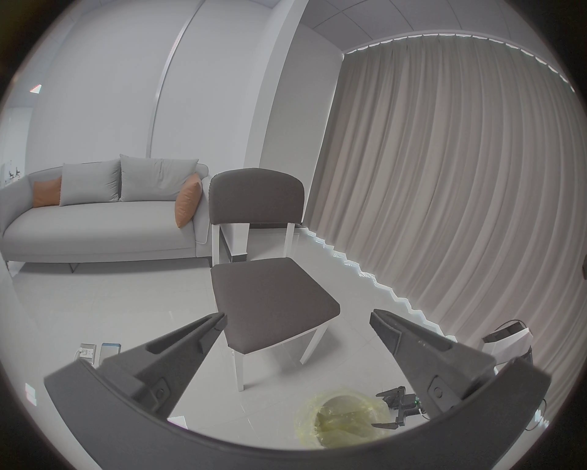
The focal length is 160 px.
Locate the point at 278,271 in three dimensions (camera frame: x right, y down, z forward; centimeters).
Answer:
(-6.1, 14.3, 63.4)

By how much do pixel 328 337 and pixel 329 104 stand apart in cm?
267.8

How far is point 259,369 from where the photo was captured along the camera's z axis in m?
0.60

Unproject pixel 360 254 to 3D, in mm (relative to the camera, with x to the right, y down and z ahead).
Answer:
(763, 213, 1743)

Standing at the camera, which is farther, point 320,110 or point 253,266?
point 320,110

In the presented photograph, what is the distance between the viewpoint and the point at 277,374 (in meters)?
0.59

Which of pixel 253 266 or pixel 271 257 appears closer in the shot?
pixel 253 266

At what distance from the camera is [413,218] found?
120.4 centimetres

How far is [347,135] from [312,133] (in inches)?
19.19

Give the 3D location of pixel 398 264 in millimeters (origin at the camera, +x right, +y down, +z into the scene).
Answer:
(1006, 273, 1354)

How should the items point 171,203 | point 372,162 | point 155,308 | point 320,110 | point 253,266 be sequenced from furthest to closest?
point 320,110 > point 372,162 > point 171,203 > point 155,308 > point 253,266

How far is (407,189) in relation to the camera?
126.5 cm

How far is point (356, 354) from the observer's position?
0.75 metres

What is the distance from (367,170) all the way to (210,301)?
73.70 inches

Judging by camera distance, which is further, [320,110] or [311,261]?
[320,110]

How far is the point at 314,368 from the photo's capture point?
0.65m

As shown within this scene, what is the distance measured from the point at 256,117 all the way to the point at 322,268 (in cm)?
142.7

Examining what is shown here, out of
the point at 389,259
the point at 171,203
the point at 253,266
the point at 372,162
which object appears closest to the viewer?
the point at 253,266

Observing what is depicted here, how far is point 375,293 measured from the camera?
4.444ft

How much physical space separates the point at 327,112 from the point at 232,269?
2405mm

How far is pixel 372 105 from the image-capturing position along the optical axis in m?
1.40

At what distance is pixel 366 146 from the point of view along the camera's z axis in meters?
1.54

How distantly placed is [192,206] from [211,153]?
0.88 meters
